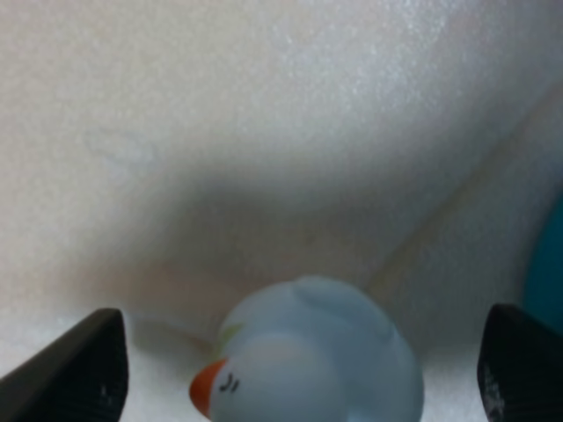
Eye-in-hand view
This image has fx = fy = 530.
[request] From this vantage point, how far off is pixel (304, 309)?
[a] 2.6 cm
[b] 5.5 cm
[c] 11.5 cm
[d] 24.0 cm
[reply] [c] 11.5 cm
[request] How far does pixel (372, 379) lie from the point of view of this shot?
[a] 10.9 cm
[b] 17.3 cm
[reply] [a] 10.9 cm
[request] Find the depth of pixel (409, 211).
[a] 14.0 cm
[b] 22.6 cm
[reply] [a] 14.0 cm
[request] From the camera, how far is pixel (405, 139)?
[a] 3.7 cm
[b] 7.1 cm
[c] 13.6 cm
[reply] [c] 13.6 cm
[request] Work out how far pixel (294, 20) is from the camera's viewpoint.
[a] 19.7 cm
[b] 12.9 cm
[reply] [b] 12.9 cm
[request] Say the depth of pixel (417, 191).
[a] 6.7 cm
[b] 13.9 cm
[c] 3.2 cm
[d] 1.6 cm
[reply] [b] 13.9 cm
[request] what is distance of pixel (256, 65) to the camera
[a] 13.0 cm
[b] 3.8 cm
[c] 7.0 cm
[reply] [a] 13.0 cm
